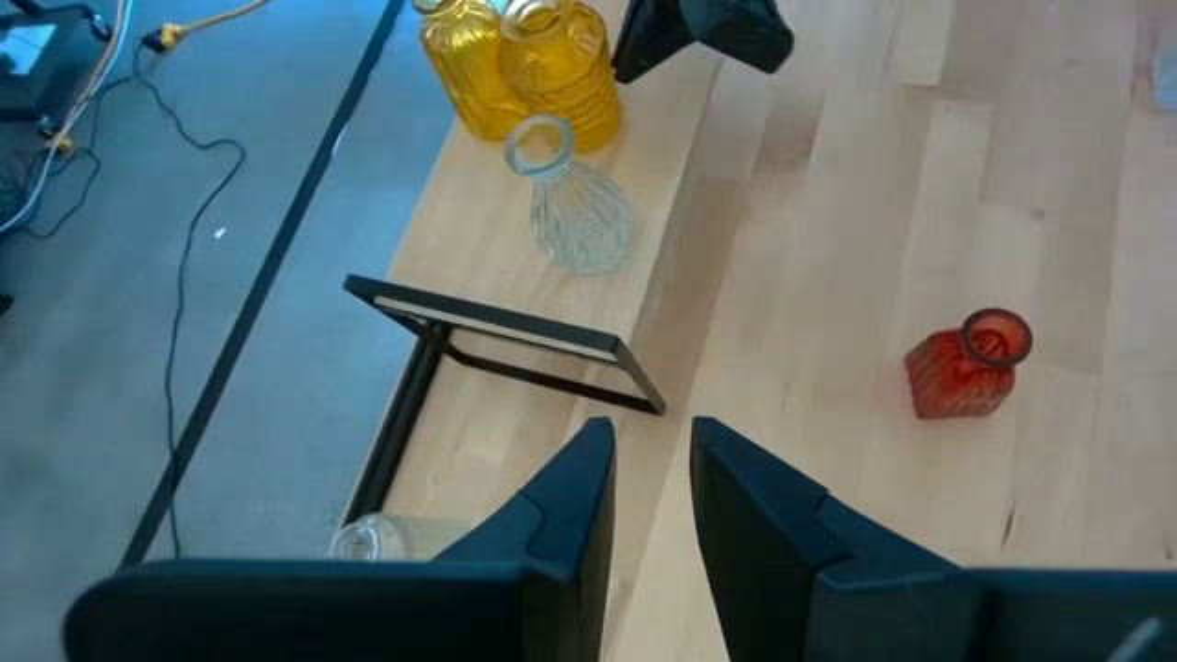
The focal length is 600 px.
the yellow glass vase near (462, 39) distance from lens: 14.9 in.
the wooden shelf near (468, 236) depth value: 16.9 in.
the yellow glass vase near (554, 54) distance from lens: 14.4 in.
